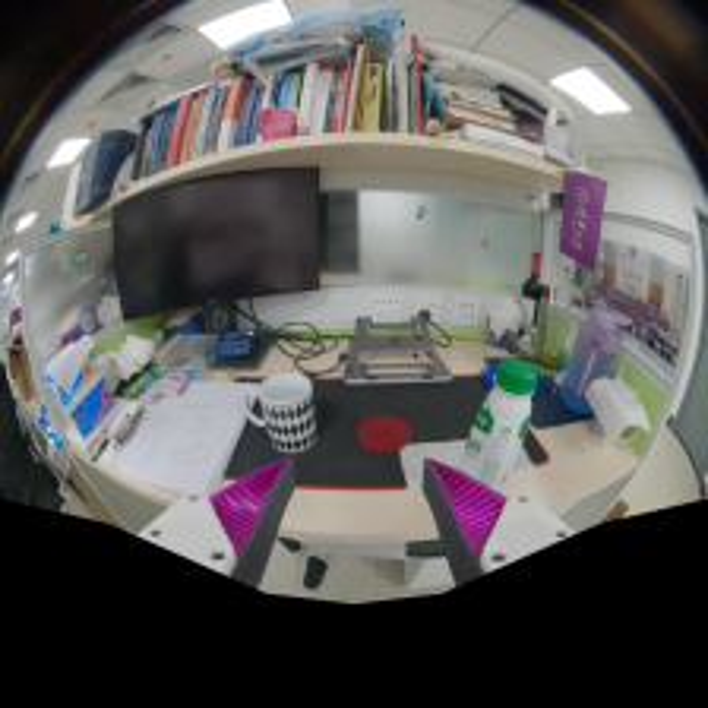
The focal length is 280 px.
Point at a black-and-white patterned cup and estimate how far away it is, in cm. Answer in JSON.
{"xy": [282, 412], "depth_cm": 35.7}
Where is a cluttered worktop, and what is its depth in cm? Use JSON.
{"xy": [380, 482], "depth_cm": 34.4}
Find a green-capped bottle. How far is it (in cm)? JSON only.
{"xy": [504, 421], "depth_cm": 21.5}
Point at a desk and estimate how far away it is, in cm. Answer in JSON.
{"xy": [342, 513], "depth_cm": 30.0}
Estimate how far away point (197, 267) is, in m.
0.57
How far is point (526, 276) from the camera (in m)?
0.72
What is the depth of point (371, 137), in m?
0.38
